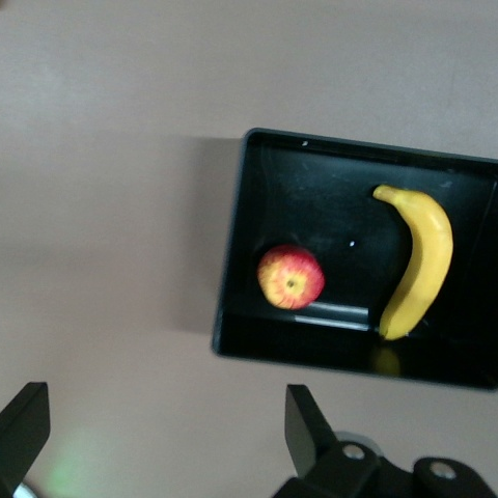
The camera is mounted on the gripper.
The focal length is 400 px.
For someone standing across from the camera and looking straight back at it, is the banana to the right or left of the apple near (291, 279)?
Answer: Left
If a tool must reach the apple from the side not facing the banana, is that right or left, from the camera's view?
Answer: Left
